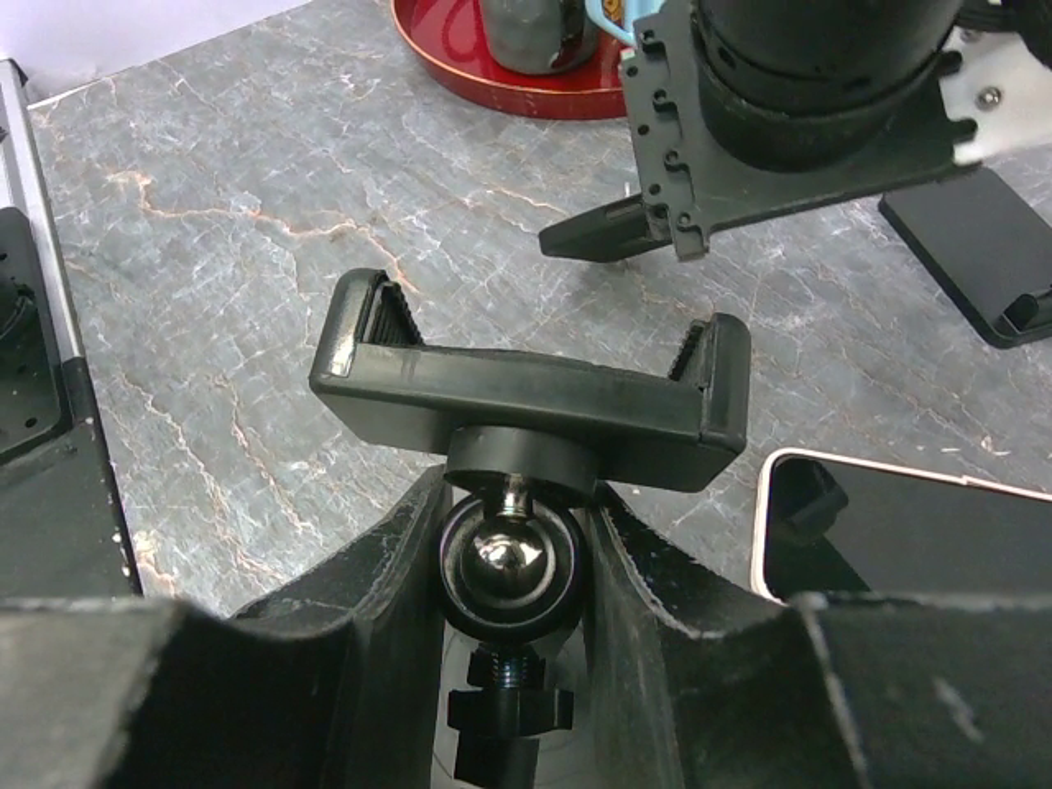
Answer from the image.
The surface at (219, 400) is 0 mm above the table.
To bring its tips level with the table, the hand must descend 143 mm.
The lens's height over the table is 280 mm.
